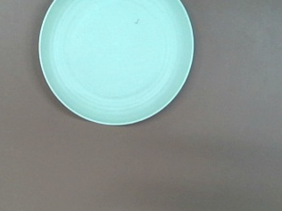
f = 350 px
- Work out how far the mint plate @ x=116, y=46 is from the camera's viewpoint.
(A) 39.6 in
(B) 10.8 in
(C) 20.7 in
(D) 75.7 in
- (C)
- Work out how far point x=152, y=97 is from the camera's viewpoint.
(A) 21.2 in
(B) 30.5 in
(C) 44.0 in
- (A)
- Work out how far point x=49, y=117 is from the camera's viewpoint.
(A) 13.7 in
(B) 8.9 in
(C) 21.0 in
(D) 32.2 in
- (C)
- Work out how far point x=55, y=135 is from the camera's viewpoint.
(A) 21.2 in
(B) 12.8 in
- (A)
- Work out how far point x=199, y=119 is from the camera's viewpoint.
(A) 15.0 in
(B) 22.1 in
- (B)
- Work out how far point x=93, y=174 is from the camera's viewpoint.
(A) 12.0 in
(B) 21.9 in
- (B)
